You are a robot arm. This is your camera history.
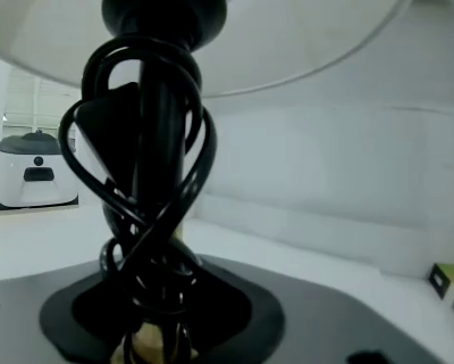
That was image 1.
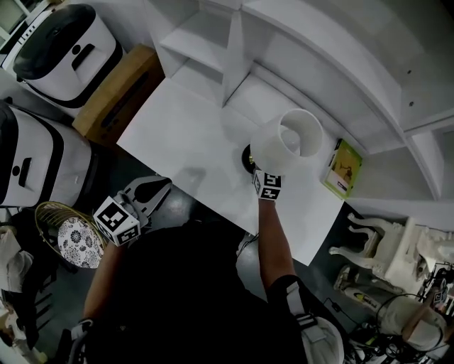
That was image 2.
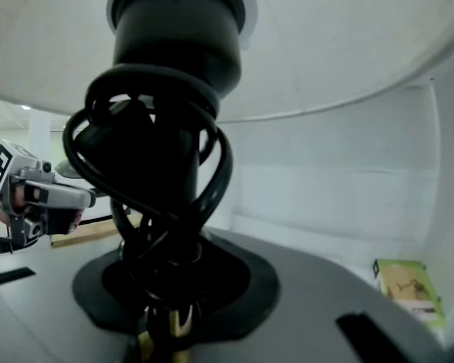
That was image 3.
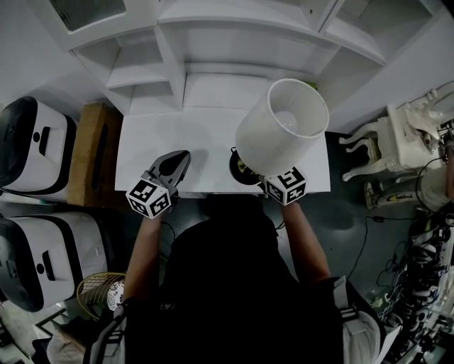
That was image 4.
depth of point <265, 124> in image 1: 15 in
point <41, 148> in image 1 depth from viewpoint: 21 in
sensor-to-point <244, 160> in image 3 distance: 24 in
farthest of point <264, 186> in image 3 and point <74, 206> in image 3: point <264, 186> in image 3
